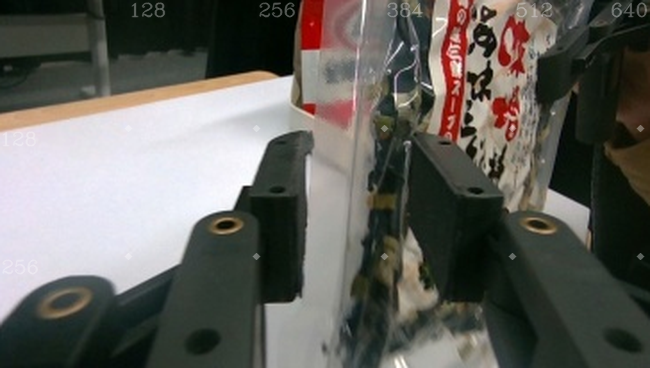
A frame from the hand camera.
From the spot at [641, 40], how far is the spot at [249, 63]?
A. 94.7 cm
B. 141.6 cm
B
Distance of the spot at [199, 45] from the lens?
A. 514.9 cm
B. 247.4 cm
B
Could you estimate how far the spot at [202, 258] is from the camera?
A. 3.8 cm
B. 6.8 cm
B
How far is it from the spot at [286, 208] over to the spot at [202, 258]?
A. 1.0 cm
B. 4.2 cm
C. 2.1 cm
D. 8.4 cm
C
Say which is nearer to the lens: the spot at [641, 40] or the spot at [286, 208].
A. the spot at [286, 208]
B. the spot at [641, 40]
A
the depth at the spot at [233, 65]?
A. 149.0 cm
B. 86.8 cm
A
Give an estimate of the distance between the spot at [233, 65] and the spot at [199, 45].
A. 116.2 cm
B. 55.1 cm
A
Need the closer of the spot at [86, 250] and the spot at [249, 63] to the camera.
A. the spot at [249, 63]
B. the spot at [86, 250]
B
